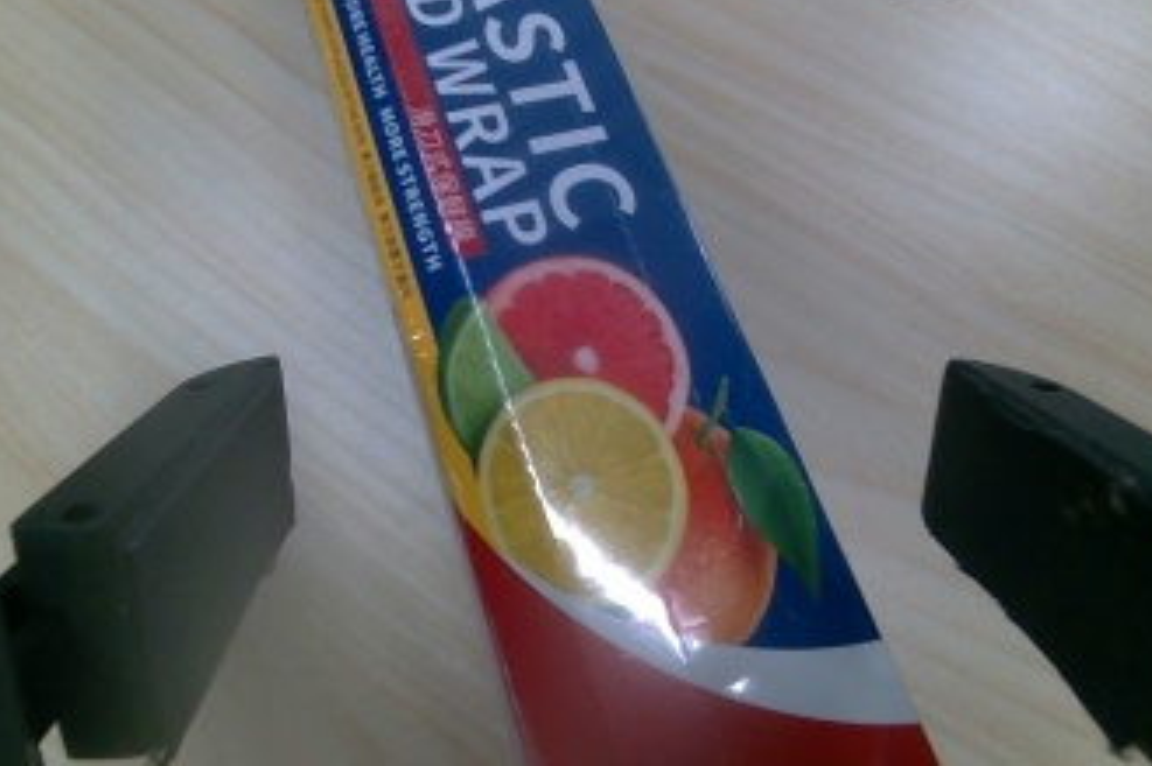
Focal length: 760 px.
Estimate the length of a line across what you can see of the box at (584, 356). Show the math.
True size ≈ 4.7 cm
Edge pixels: (431, 424), (723, 295)
Apparent size = √((723 - 431)² + (424 - 295)²) = 319 px
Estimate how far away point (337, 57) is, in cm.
13.1
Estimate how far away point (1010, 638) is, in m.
0.150
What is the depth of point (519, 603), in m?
0.101
